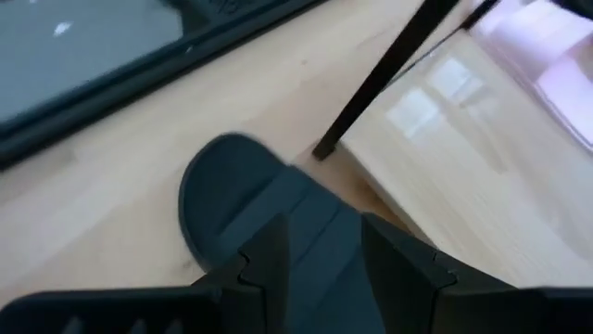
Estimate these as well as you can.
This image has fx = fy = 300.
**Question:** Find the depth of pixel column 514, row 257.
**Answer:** 0.223 metres

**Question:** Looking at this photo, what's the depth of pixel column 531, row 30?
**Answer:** 0.322 metres

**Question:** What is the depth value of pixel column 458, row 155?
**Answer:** 0.241 metres

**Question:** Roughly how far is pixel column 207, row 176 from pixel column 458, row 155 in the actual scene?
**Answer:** 0.196 metres

